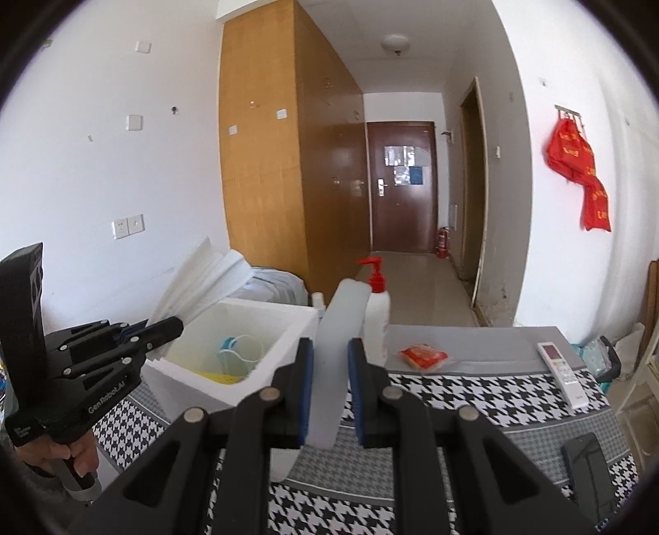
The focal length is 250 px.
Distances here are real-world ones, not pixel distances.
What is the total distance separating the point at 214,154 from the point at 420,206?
9.788ft

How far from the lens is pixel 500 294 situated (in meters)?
1.41

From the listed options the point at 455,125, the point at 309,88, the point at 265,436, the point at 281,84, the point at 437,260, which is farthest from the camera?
the point at 437,260

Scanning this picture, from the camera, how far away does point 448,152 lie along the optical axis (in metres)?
3.01

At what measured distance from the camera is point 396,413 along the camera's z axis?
69 millimetres

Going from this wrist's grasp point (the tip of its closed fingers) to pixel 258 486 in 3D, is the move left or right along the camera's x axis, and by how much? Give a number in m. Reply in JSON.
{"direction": "left", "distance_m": 0.018}

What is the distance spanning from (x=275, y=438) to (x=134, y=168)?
1350mm

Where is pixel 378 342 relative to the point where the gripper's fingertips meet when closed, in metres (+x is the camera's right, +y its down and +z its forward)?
(0.077, 0.063, 0.261)

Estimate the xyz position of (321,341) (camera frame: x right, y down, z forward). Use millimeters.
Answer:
(-5, 33, 132)

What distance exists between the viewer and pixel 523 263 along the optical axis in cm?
106.8

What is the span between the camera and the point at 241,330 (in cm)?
34.8

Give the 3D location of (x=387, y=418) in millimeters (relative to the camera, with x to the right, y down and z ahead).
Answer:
(19, 44, 71)

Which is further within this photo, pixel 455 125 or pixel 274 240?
pixel 455 125

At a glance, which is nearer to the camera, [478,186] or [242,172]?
[242,172]

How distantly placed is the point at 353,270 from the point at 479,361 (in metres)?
2.40

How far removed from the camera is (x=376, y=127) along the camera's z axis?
3217 millimetres

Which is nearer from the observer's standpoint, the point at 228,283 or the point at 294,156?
the point at 228,283

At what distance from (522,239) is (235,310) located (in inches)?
55.76

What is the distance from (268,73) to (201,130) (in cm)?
54.6

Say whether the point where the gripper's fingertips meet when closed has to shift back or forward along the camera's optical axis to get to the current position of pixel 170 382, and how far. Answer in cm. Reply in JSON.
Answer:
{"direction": "forward", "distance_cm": 6.6}

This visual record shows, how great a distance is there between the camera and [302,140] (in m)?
1.32

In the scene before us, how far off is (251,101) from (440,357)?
164.8 cm

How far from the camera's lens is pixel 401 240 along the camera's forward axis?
3.74 meters

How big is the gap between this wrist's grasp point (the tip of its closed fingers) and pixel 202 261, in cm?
13.9

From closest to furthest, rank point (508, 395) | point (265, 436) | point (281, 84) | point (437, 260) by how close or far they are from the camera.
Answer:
1. point (265, 436)
2. point (508, 395)
3. point (281, 84)
4. point (437, 260)

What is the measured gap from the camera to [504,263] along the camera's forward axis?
134.8cm

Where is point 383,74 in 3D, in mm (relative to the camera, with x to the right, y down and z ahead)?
(667, -2581, 2326)
